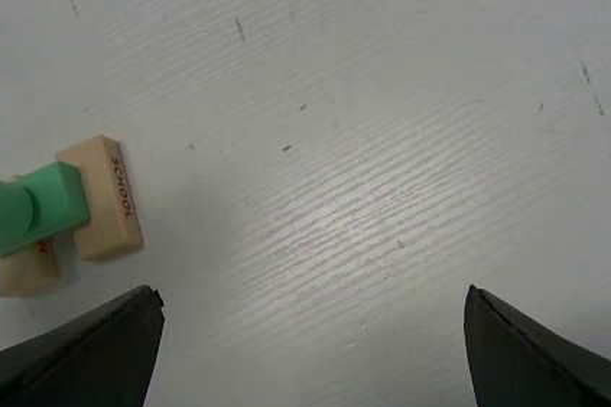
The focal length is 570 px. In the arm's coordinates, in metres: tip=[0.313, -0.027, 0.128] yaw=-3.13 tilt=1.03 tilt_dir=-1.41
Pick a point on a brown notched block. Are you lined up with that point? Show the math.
Brown notched block: at (111, 234)
Where the gripper would land if lowered vertically: (383, 306)
Gap right in the picture: about -0.134 m
Gap up in the picture: about 0.035 m
Picture right, in the arm's axes = (cos(yaw), sin(yaw)) = (cos(-3.13), sin(-3.13)) = (-1.000, -0.012)
Picture up, in the arm's axes = (-sin(yaw), cos(yaw)) = (0.012, -1.000)
Move = gap right * picture right + gap up * picture up = -0.134 * (-1.000, -0.012) + 0.035 * (0.012, -1.000) = (0.134, -0.033) m
Target = tip + move = (0.313, -0.027) + (0.134, -0.033) = (0.447, -0.060) m
Length of the move = sqrt(0.134^2 + (-0.033)^2) = 0.138 m
Lined up (within 0.02 m)? 0.138 >= 0.02, so no
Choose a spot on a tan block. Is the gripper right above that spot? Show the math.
Tan block: at (28, 270)
Where the gripper would land if lowered vertically: (383, 306)
Gap right in the picture: about -0.184 m
Gap up in the picture: about 0.017 m
Picture right, in the arm's axes = (cos(yaw), sin(yaw)) = (cos(-3.13), sin(-3.13)) = (-1.000, -0.012)
Picture up, in the arm's axes = (-sin(yaw), cos(yaw)) = (0.012, -1.000)
Move = gap right * picture right + gap up * picture up = -0.184 * (-1.000, -0.012) + 0.017 * (0.012, -1.000) = (0.184, -0.015) m
Target = tip + move = (0.313, -0.027) + (0.184, -0.015) = (0.497, -0.042) m
Length of the move = sqrt(0.184^2 + (-0.015)^2) = 0.185 m
Lined up (within 0.02 m)? 0.185 >= 0.02, so no
